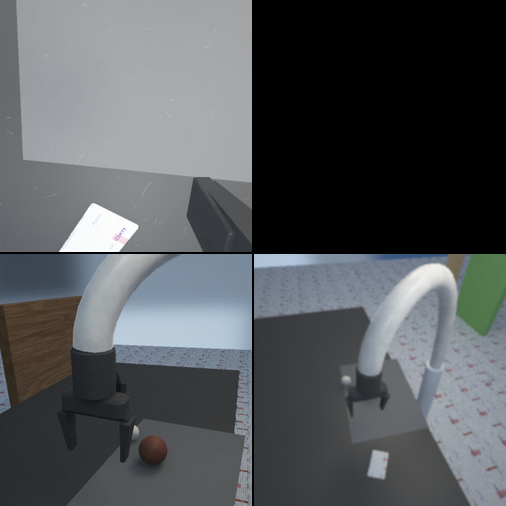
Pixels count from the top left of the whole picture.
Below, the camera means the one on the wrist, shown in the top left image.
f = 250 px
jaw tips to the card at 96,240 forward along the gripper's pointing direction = 11.1 cm
